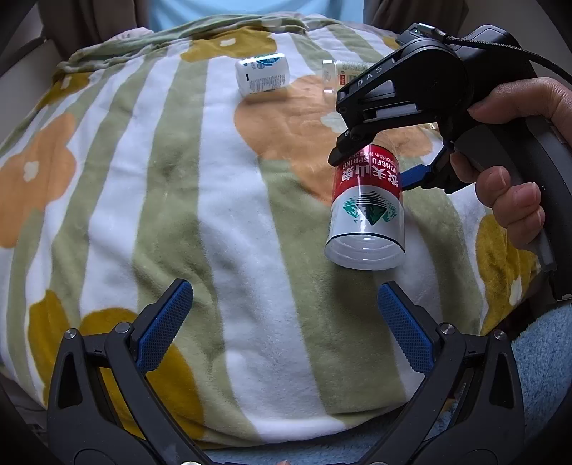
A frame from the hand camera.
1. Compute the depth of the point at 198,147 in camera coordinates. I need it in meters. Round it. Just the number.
0.24
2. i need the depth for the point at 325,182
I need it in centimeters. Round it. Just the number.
22
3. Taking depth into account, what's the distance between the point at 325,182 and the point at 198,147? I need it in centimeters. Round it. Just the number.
15
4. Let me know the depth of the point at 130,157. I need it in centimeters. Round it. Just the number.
23
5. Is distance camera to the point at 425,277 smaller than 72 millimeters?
No
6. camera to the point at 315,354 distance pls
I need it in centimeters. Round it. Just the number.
15
